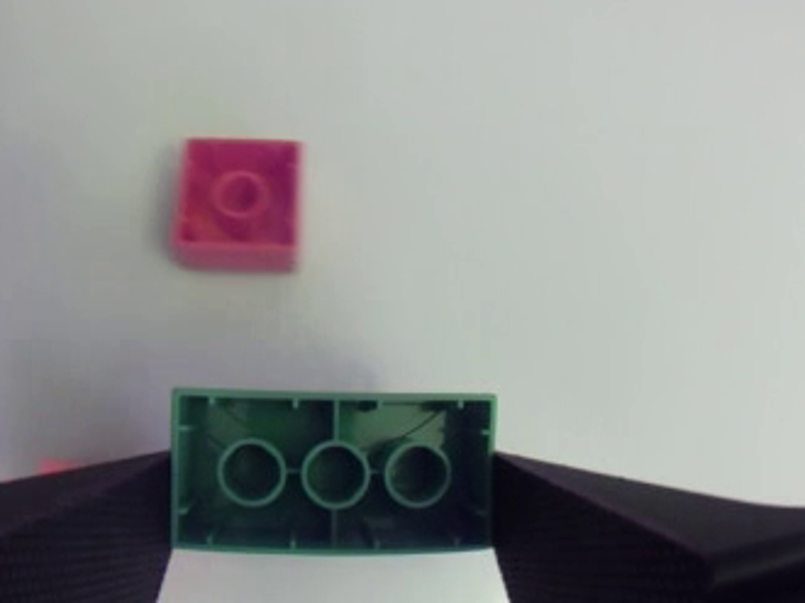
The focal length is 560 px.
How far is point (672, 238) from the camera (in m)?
0.172
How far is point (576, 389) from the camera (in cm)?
15.6
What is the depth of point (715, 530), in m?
0.051
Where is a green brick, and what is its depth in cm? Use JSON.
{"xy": [318, 472], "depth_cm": 10.7}
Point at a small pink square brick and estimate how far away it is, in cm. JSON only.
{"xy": [235, 213], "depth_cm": 13.9}
